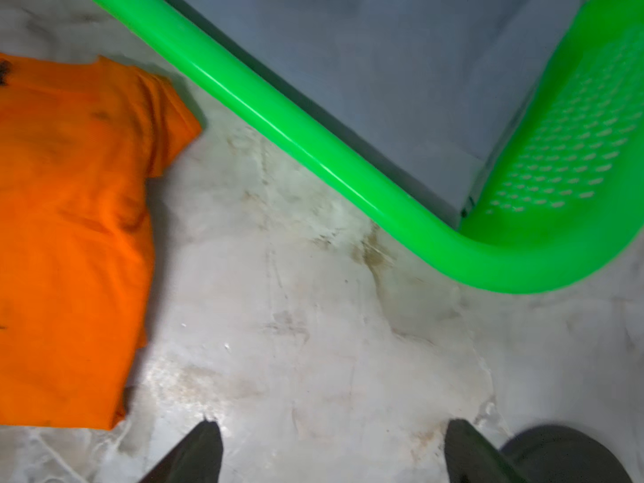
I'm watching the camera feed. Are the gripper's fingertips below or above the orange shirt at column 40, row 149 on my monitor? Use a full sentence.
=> In the photo, the gripper's fingertips are below the orange shirt at column 40, row 149.
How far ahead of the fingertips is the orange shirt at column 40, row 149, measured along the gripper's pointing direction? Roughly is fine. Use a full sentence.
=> The approach depth from the fingertips to the orange shirt at column 40, row 149 is about 13 centimeters.
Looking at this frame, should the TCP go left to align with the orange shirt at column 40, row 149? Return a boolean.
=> true
